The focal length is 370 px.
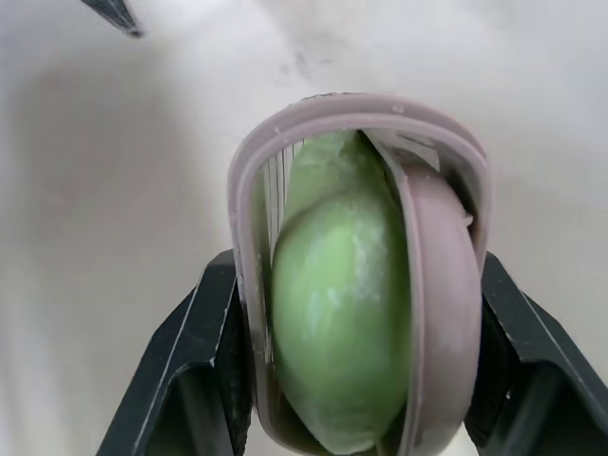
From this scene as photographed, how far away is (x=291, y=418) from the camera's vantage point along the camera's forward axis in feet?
0.229

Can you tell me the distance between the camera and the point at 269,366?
66 millimetres

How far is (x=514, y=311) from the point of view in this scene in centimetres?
6.3

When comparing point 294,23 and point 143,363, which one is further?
point 294,23

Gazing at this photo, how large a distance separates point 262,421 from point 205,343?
2.3cm

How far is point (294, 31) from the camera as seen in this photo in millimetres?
203

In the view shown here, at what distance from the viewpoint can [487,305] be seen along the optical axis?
0.064 metres

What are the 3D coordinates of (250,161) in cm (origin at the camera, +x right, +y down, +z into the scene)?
(-0.9, -1.1, 6.0)

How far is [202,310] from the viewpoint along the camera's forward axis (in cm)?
6.2

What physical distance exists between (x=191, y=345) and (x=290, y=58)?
0.586 feet

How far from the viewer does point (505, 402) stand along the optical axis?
0.194 ft

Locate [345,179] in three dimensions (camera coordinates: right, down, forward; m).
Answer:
(0.007, -0.008, 0.064)

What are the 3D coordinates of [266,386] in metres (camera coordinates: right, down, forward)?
(-0.007, 0.029, 0.067)

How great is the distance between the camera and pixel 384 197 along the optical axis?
59 mm

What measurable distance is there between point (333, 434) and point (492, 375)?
2.8 cm

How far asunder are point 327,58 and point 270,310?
16.6 centimetres

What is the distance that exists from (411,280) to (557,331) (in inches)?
1.16

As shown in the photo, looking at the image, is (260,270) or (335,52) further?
(335,52)

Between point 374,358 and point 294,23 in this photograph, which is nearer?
point 374,358

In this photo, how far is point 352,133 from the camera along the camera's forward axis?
0.069 meters
